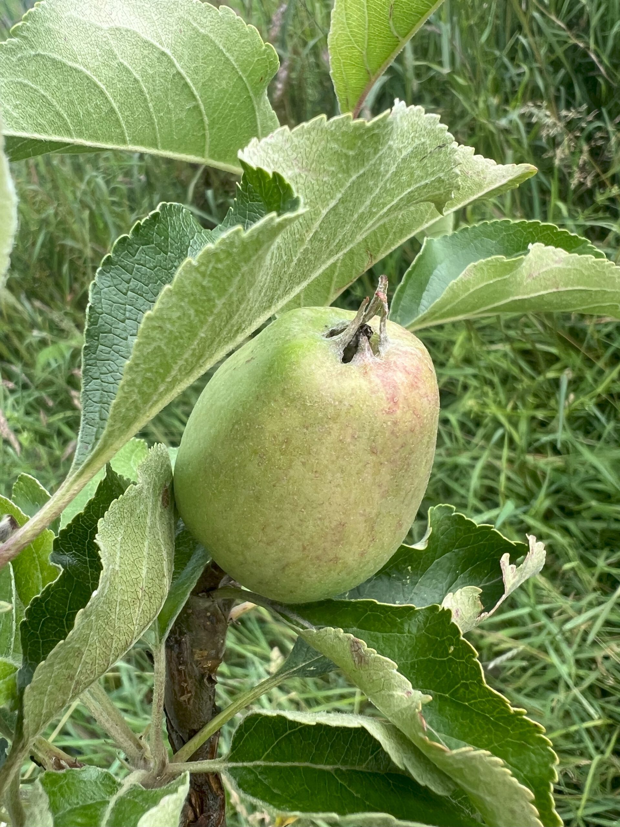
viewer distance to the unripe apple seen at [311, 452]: 16.7 cm
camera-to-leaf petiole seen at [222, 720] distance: 19.9 cm
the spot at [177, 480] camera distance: 18.2 cm
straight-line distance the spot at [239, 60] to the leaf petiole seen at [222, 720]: 11.8 cm
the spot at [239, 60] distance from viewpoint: 19.3 cm
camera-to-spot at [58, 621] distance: 17.7 cm
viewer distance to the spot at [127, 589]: 16.5 cm
